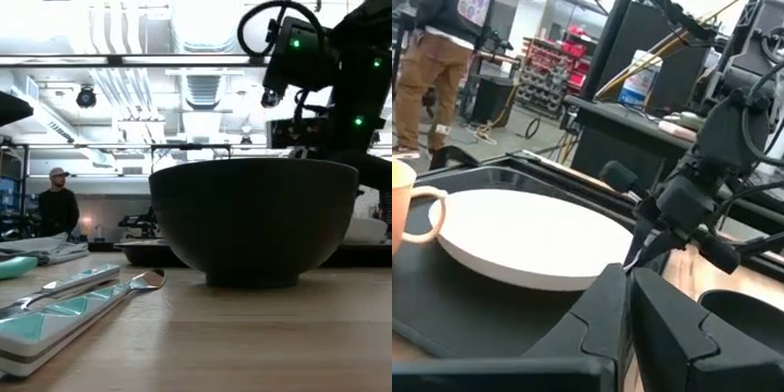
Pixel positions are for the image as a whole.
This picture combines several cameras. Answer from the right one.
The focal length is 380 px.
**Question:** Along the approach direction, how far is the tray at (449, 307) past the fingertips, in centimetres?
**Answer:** 20.7 cm

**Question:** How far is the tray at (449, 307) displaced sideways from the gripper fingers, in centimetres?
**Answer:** 14.6 cm to the left

